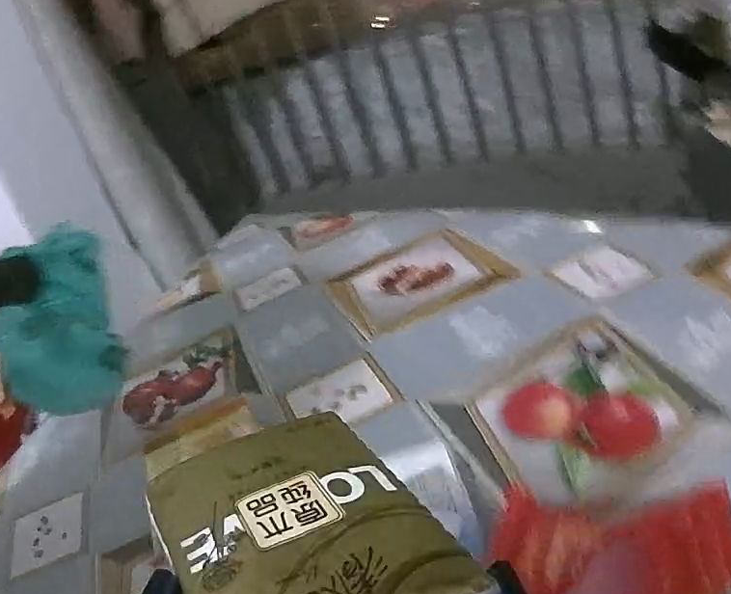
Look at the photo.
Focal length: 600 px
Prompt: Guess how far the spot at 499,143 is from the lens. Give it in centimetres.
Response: Approximately 227.1 centimetres.

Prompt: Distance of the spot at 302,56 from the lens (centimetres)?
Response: Approximately 229.2 centimetres.

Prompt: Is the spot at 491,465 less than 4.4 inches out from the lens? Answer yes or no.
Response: No.

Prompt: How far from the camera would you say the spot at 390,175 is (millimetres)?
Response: Approximately 2428 millimetres.

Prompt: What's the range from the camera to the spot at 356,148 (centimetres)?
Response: Approximately 245.1 centimetres.

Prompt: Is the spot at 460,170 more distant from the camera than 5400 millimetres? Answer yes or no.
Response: No.

